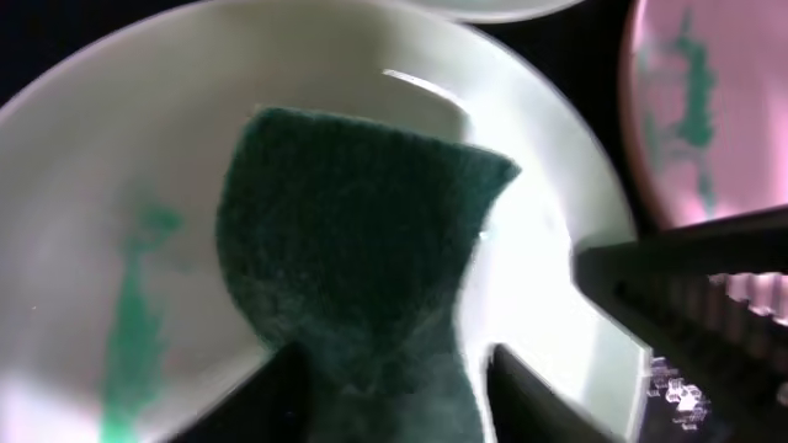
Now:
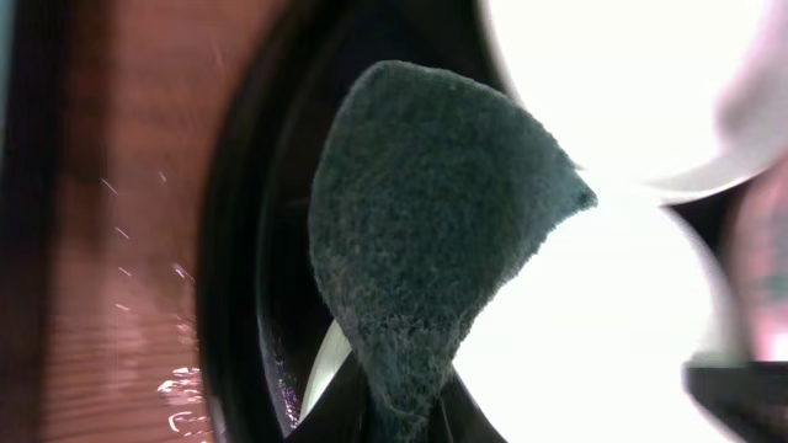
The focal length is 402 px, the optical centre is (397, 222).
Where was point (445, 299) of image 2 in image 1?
moved
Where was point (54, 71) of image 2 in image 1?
out of view
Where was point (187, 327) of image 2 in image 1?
out of view
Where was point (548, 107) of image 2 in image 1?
out of view
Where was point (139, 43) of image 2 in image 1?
out of view
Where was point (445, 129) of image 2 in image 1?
moved
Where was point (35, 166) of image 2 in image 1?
out of view
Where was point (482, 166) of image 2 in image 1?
moved
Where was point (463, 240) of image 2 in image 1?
moved
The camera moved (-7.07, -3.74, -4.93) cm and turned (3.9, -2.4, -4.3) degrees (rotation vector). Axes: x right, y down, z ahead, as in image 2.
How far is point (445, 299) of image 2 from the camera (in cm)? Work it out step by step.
Same point in image 1: it moved, so can't triangulate
Estimated depth ≈ 7.2 cm
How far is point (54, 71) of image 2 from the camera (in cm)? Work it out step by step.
Same point in image 1: out of view, so can't triangulate
Estimated depth ≈ 12.2 cm
